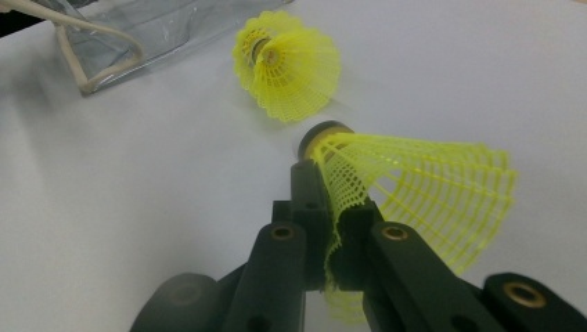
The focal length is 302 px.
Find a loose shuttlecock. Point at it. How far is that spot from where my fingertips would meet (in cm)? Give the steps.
Where the fingertips would meet: at (317, 183), depth ≈ 11.2 cm
Loose shuttlecock: at (291, 62), depth ≈ 23.5 cm
Ahead = object depth - fingertip depth = 23.5 - 11.2 = 12.3 cm
Right of the fingertips ≈ -1.0 cm
Down from the fingertips ≈ -8.7 cm
Total distance = √(ahead² + right² + down²) = √(12.3² + (-1.0)² + (-8.7)²) = 15.1 cm
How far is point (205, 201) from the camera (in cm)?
19.2
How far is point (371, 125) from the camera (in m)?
0.21
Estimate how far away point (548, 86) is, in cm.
20.4
